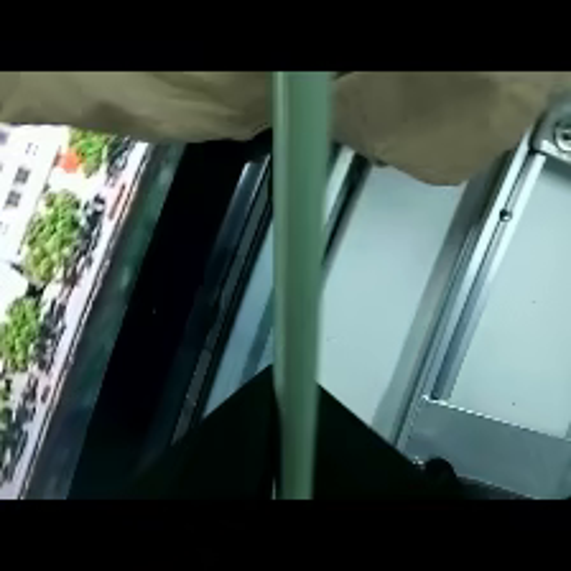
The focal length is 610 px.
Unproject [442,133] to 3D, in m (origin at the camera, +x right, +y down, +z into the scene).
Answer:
(0.096, -0.089, 0.336)

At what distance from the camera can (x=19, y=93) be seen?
0.32 meters

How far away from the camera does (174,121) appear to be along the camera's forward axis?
0.33 meters

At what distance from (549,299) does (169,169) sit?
0.796 ft

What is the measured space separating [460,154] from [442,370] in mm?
127

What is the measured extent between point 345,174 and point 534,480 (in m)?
0.22

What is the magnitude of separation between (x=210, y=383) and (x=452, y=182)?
0.18m

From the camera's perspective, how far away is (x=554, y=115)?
1.184 feet

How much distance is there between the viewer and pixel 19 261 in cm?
33.3

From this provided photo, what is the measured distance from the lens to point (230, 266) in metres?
0.35

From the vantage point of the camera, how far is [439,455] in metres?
0.37

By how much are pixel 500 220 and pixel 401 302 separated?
0.08m

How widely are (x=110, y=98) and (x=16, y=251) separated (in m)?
0.10

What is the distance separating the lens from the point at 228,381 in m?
0.35

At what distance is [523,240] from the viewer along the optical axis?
37.2 centimetres

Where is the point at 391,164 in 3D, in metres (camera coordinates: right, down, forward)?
(0.071, -0.075, 0.349)

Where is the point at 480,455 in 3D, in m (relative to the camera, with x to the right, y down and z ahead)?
(0.130, 0.098, 0.374)

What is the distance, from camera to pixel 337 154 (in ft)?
1.14
